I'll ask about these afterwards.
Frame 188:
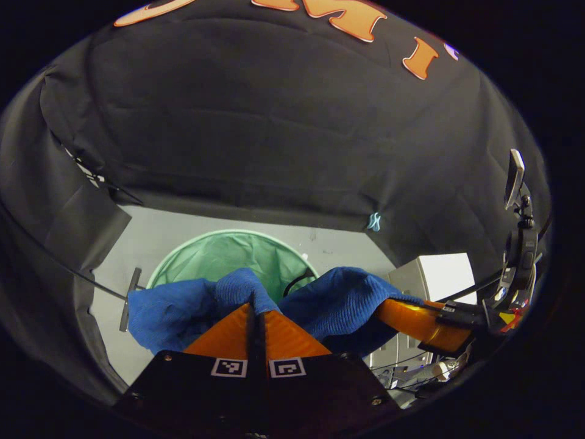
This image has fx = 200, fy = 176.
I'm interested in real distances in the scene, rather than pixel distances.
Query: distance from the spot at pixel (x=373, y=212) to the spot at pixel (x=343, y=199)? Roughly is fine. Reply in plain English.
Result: Just about 29 cm.
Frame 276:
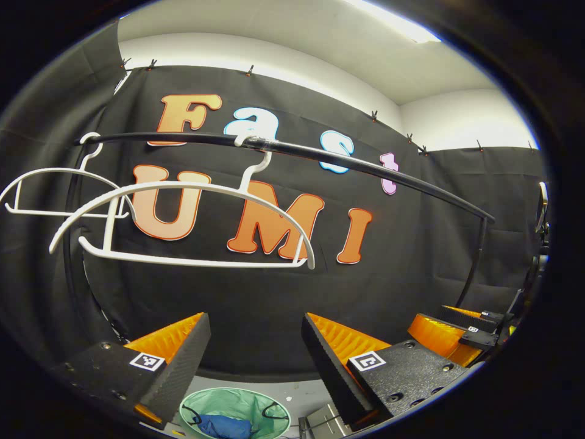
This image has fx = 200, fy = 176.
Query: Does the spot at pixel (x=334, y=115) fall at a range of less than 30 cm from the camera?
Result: no
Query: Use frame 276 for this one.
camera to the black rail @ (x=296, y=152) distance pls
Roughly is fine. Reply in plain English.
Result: Its depth is about 25 cm.
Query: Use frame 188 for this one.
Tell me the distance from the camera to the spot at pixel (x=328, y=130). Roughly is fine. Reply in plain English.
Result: Around 62 cm.
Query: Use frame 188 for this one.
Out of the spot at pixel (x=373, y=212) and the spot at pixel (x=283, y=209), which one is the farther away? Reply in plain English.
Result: The spot at pixel (x=373, y=212) is more distant.
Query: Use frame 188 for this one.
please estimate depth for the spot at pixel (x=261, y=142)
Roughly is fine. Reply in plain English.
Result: Estimated at 63 cm.
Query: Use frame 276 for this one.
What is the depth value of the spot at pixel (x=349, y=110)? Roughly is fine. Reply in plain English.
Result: Somewhere near 90 cm.
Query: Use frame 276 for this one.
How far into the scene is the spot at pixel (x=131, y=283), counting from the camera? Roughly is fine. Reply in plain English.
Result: Approximately 61 cm.
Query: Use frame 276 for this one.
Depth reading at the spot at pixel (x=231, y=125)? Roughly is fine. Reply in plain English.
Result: Close to 68 cm.
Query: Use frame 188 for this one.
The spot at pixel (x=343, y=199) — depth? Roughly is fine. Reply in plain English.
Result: It's about 98 cm away.
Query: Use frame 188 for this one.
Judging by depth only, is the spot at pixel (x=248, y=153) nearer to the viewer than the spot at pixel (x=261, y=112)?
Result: no
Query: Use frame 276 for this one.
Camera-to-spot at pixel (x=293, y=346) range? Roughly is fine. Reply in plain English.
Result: About 86 cm.
